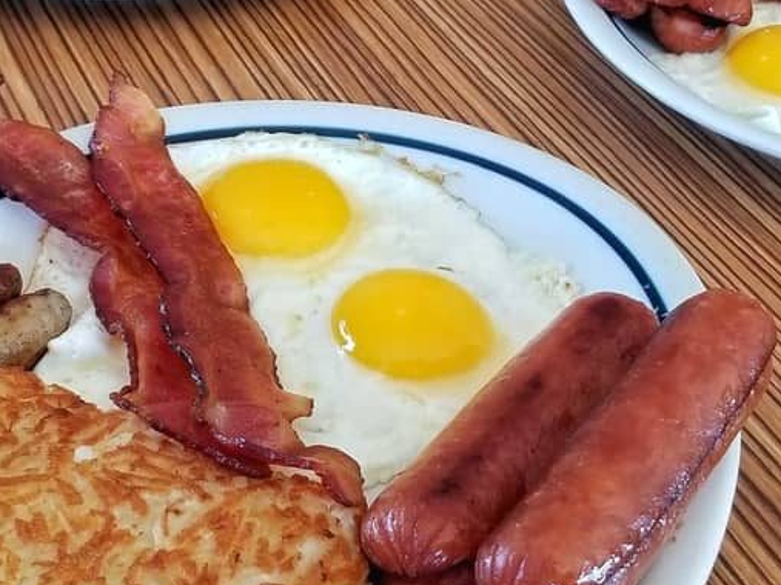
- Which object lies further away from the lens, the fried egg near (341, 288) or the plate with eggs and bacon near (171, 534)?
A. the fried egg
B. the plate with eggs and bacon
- A
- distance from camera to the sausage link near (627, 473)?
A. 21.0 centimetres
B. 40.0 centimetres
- B
